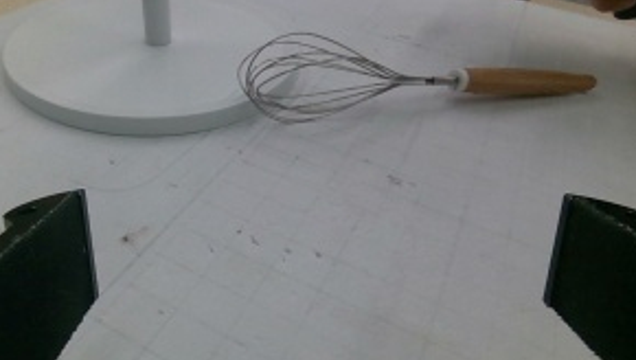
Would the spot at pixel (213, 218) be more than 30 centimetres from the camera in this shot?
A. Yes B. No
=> B
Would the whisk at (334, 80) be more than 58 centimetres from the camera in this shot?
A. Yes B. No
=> B
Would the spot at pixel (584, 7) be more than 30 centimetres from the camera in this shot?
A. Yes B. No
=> A
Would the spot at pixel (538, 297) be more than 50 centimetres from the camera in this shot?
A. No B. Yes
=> A
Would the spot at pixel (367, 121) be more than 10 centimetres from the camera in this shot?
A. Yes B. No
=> A
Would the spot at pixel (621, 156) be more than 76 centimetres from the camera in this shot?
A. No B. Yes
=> A
